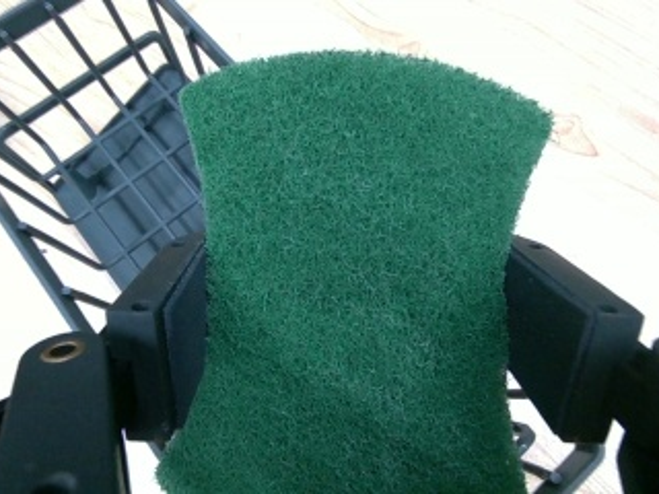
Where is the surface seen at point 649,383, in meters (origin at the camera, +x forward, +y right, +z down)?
(0.064, 0.045, 0.019)

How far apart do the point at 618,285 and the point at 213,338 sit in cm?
22.7

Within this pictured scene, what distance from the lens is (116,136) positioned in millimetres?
221

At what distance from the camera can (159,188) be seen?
0.706ft

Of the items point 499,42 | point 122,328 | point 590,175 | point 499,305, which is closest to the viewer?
point 122,328

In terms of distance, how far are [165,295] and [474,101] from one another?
6.4cm

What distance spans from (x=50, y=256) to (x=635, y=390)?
25.7cm

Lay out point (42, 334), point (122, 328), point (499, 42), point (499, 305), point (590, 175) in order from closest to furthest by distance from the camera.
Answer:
point (122, 328) → point (499, 305) → point (42, 334) → point (590, 175) → point (499, 42)

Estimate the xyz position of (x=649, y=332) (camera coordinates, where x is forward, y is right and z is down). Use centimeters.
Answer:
(22.8, 16.0, 4.3)

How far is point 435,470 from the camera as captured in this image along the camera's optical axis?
0.08 meters

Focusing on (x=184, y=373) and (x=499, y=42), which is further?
(x=499, y=42)

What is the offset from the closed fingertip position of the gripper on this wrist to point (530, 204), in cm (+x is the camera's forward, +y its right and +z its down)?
(13.5, 10.4, -3.0)

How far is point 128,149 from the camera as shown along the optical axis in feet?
0.72

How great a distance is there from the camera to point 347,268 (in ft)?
0.27

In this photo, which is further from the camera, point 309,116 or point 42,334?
point 42,334

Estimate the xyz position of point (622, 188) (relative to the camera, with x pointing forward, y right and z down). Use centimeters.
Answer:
(25.1, 16.2, -3.3)

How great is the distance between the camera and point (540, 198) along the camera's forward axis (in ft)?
0.82

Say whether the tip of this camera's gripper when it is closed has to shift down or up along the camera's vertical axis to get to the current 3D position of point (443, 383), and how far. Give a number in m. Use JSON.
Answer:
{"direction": "down", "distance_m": 0.019}

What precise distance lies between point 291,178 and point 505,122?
4.1cm

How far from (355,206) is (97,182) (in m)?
0.19

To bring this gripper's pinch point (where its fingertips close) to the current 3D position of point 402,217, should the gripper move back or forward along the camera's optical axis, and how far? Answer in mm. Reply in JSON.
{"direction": "back", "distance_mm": 31}

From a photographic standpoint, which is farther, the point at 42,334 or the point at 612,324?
the point at 42,334

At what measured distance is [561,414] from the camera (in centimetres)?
7.3

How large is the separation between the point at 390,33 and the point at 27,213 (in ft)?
0.78

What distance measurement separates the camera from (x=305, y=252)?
82 mm

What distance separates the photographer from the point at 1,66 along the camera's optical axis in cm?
26.6

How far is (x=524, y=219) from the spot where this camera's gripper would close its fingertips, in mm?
167
